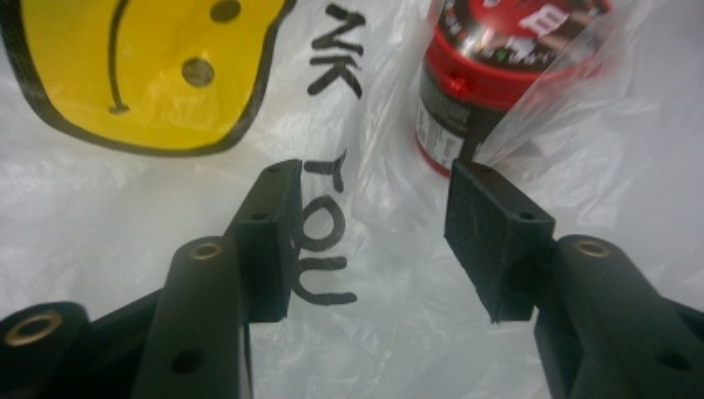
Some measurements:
Does the spot at (65, 258) appear closer to the camera than the spot at (581, 140) in this picture?
A: No
B: Yes
Answer: B
between the spot at (374, 301) and the spot at (93, 265) which is further from camera
A: the spot at (93, 265)
B: the spot at (374, 301)
Answer: B
Next: the spot at (105, 265) or the spot at (387, 220), which is closer to the camera?
A: the spot at (105, 265)
B: the spot at (387, 220)
Answer: A
If you stretched a string from the spot at (581, 140) straight to the spot at (65, 258), how long would it be?
A: 9 in
B: 3 in
C: 5 in
Answer: A
What is the Euclidean distance between the spot at (93, 265) and the spot at (374, 301)?
A: 2 in
B: 4 in
Answer: B
Find the distance between the spot at (261, 153) and the spot at (105, 265).
A: 1 in
B: 3 in
Answer: B
Checking: how far is the spot at (261, 153) from my camera right now?
A: 24 in
B: 48 in
C: 6 in
D: 12 in
Answer: C
